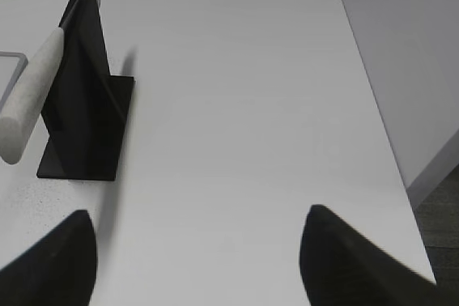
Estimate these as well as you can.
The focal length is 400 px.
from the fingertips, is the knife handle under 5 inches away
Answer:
no
